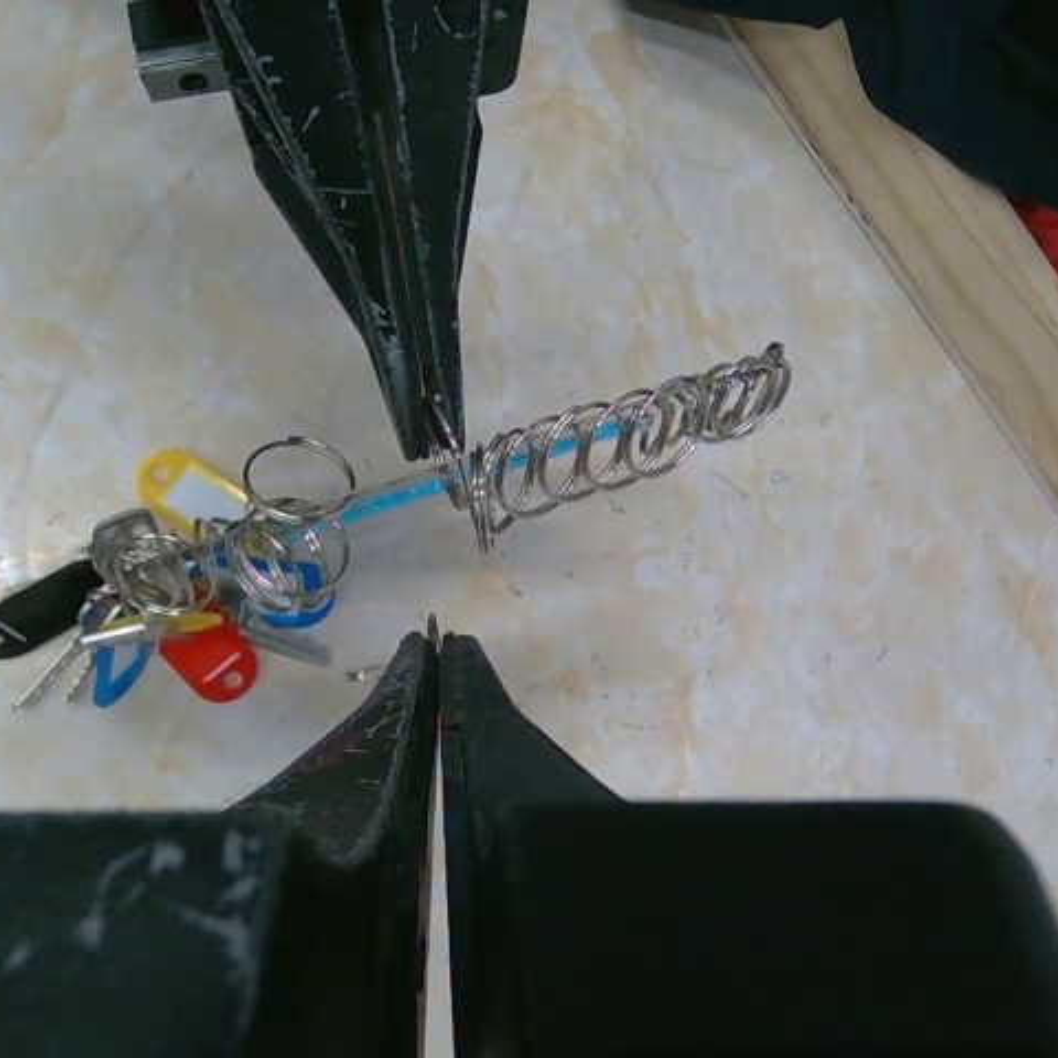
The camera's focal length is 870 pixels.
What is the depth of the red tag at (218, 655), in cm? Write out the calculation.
True span ~ 2.2 cm
Opposite edges: (186, 680), (242, 637)
Apparent span = sqrt((242 - 186)**2 + (680 - 637)**2) = 71 px
Distance = focal length * true span / apparent span = 870 * 2.2 / 71 = 27.0 cm
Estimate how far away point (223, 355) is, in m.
0.292
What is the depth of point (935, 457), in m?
0.398
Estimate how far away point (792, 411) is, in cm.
37.2
